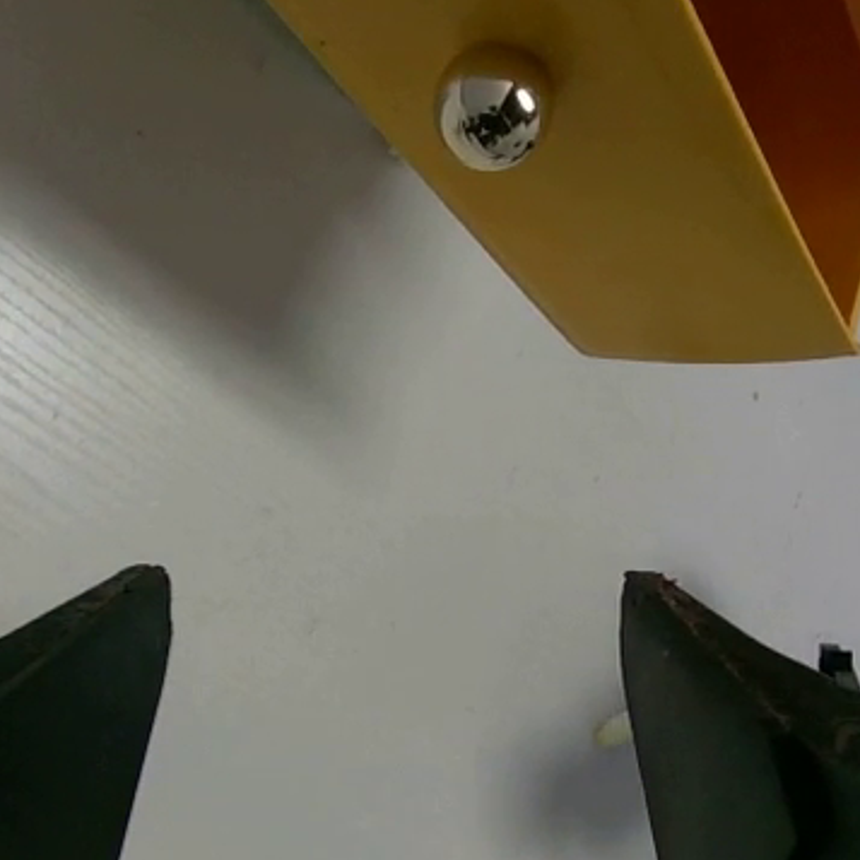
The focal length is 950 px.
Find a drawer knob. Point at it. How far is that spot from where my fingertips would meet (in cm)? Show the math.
Where the fingertips would meet: pixel (391, 590), depth ≈ 14.9 cm
Drawer knob: pixel (495, 99), depth ≈ 17.2 cm
Ahead = object depth - fingertip depth = 17.2 - 14.9 = 2.3 cm
Right of the fingertips ≈ 1.8 cm
Down from the fingertips ≈ -8.7 cm
Straight-line distance = √(ahead² + right² + down²) = √(2.3² + 1.8² + (-8.7)²) = 9.2 cm
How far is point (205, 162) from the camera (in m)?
0.290
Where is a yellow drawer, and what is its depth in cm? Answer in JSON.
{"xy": [692, 210], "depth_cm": 19.6}
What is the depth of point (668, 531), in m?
0.532
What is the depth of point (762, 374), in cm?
60.6
